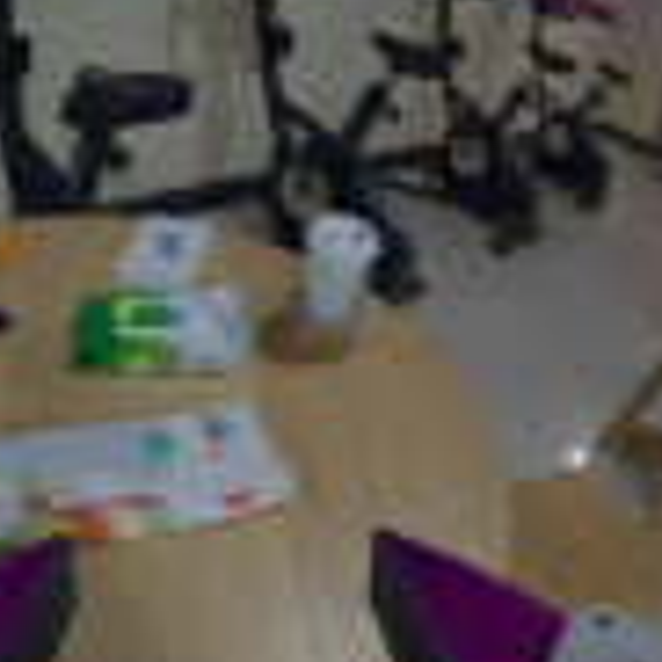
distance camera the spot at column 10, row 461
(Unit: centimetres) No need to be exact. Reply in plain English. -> The spot at column 10, row 461 appears at a camera distance of 54 cm.
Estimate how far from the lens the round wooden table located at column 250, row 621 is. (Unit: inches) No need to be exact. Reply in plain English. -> The round wooden table located at column 250, row 621 appears at a camera distance of 19 in.
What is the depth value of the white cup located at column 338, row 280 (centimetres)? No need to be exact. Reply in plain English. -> The white cup located at column 338, row 280 sits 78 cm from the camera.
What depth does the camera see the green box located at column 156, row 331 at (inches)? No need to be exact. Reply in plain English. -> In this image, the depth of the green box located at column 156, row 331 is roughly 28 in.
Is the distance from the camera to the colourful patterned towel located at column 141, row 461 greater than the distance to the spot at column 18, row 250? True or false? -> false
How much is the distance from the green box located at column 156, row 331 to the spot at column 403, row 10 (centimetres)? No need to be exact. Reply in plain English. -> Straight-line distance, the green box located at column 156, row 331 to the spot at column 403, row 10: 313 cm.
